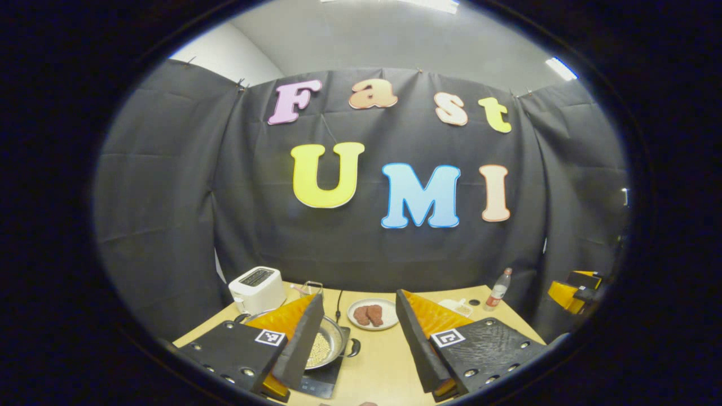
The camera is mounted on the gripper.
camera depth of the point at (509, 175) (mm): 733
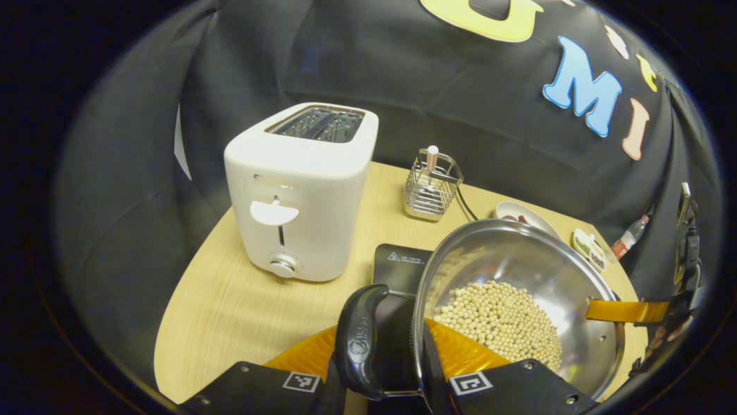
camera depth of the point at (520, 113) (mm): 447
